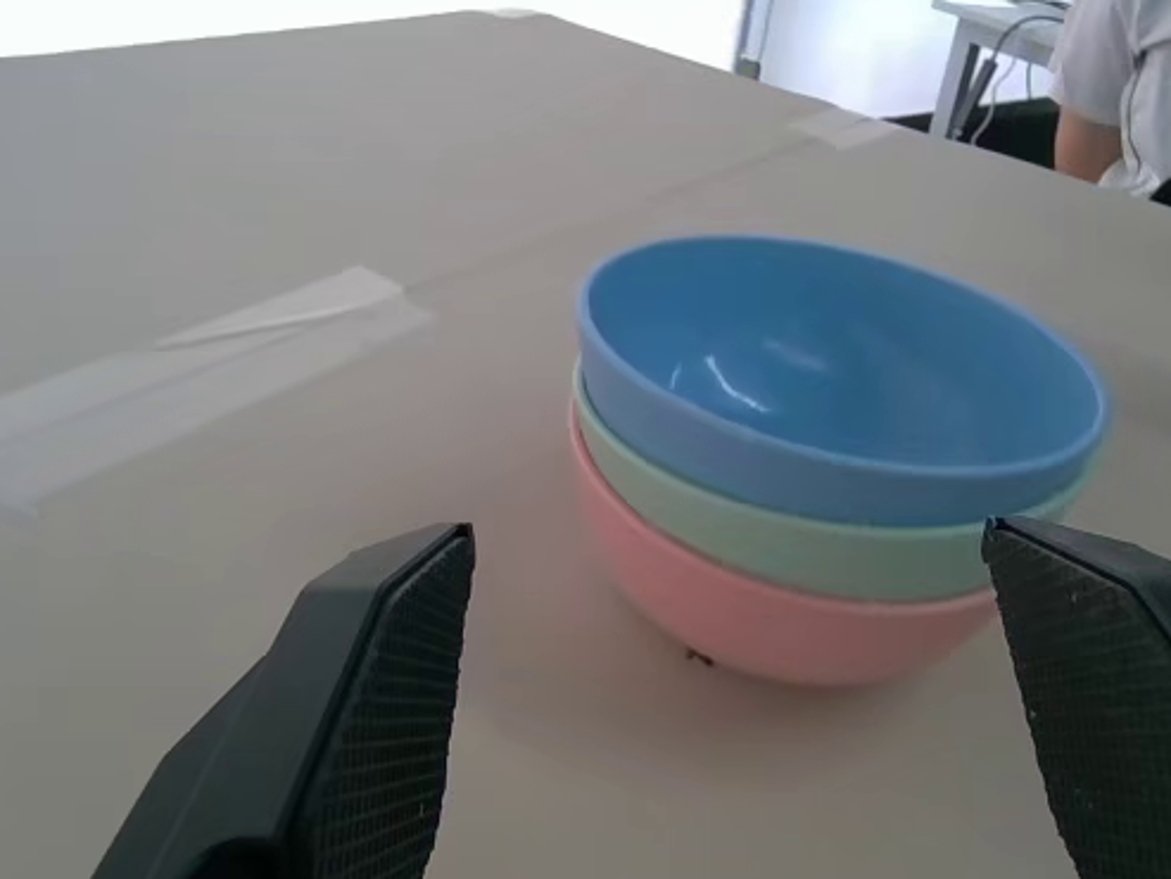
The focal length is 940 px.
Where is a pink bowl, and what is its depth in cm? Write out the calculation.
Position in the image: (758, 630)
Edge pixels: (585, 515), (934, 659)
Size in the image = √((934 − 585)² + (659 − 515)²) = 378 px
Real size ≈ 9.0 cm
Depth = focal length × real size / size in the image = 940 × 9.0 / 378 = 22.4 cm
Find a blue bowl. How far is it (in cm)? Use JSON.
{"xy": [813, 381], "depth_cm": 29.4}
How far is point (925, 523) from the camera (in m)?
0.192
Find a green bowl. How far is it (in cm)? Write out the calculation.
Position in the image: (861, 561)
Edge pixels: (587, 446), (975, 590)
Size in the image = √((975 − 587)² + (590 − 446)²) = 414 px
Real size ≈ 9.3 cm
Depth = focal length × real size / size in the image = 940 × 9.3 / 414 = 21.1 cm
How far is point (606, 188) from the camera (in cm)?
54.5
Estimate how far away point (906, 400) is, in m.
0.284
